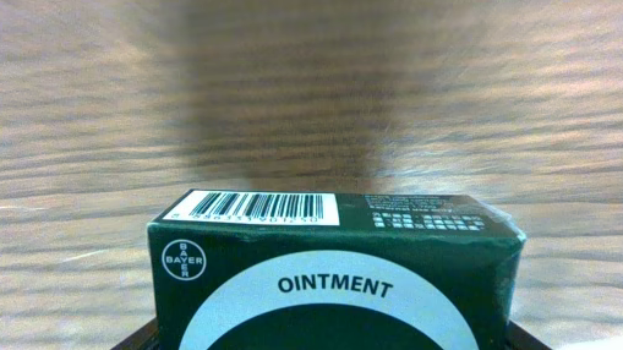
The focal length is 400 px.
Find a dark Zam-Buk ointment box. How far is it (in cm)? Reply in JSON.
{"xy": [333, 294], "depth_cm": 6.5}
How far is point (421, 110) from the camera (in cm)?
13.4
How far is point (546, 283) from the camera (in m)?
0.149
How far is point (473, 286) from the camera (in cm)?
6.5
